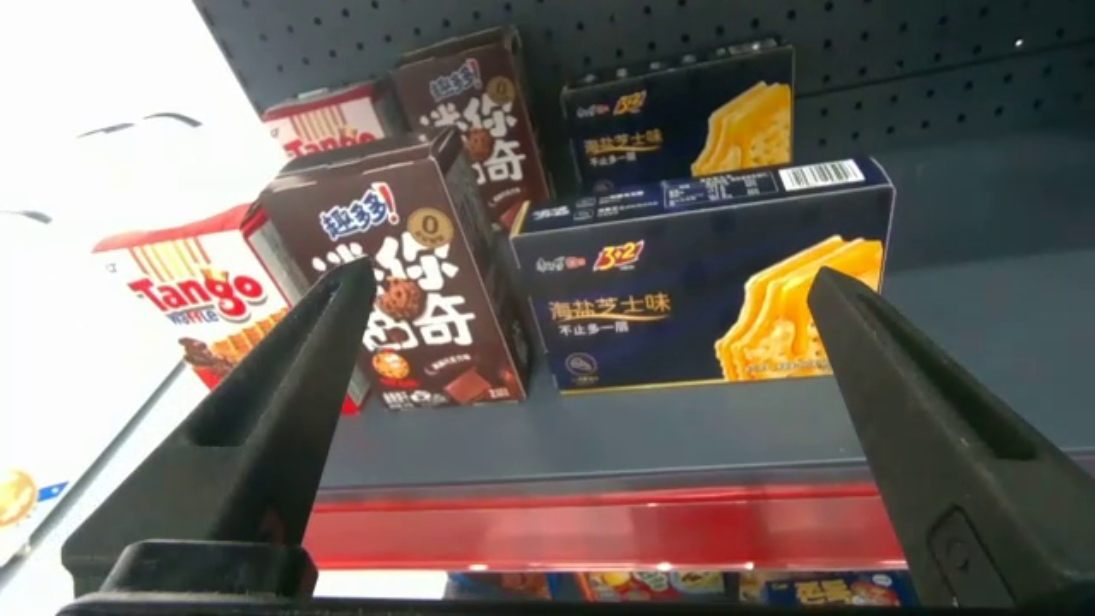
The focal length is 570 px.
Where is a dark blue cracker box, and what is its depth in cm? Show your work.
Location: (671, 266)
Opposite edges: (531, 299), (882, 261)
Size in the image = sqrt((882 - 531)^2 + (299 - 261)^2) = 353 px
True size: about 15.5 cm
Distance from the camera = focal length * true size / size in the image = 570 * 15.5 / 353 = 25.0 cm
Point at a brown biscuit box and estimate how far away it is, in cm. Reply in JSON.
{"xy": [378, 199], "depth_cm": 24.3}
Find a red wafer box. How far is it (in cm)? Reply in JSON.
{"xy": [192, 271], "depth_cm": 27.9}
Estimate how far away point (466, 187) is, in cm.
26.0
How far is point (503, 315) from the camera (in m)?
0.289
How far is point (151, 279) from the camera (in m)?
0.286
